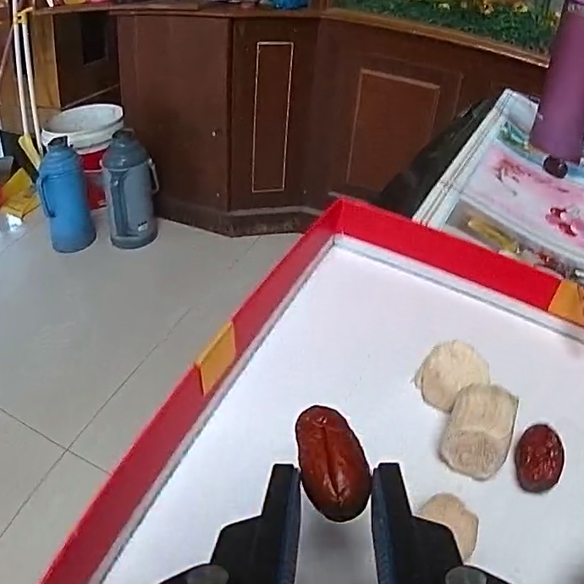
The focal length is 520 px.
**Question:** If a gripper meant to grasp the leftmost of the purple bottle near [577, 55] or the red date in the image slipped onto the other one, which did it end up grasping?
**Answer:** The purple bottle

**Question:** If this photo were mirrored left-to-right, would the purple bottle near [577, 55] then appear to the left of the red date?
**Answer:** Yes

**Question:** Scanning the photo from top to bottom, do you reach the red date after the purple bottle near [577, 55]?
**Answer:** Yes

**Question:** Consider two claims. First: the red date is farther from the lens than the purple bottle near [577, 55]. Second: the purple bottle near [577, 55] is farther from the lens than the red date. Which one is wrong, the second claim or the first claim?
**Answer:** The first claim

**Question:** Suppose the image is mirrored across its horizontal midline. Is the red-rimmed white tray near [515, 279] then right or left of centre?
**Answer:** Right

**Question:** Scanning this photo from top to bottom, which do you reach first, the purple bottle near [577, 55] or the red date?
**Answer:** The purple bottle

